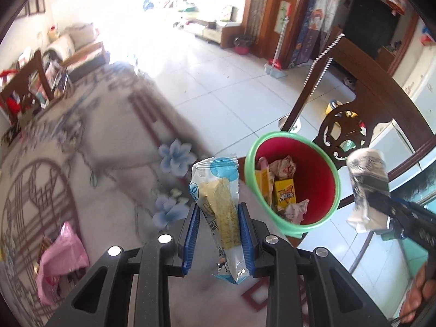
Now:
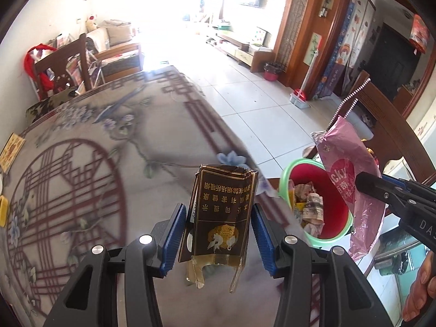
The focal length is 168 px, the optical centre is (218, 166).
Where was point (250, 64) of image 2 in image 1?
[220, 40]
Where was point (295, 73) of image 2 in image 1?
[268, 43]
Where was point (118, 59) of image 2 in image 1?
[83, 63]
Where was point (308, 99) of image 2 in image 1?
[284, 68]
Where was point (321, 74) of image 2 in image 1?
[295, 41]
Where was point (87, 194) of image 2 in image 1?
[49, 214]
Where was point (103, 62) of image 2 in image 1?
[69, 69]
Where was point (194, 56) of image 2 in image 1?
[162, 43]
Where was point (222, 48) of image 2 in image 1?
[189, 29]
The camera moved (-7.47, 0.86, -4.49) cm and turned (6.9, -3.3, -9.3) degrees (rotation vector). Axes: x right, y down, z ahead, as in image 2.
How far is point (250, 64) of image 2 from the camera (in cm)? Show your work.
Match in image 1: (220, 40)
Lens distortion: too large to triangulate
Depth by eye ~ 215.9 cm
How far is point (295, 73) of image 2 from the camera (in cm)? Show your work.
Match in image 1: (268, 43)
Lens distortion: too large to triangulate
Depth by eye ~ 189.0 cm
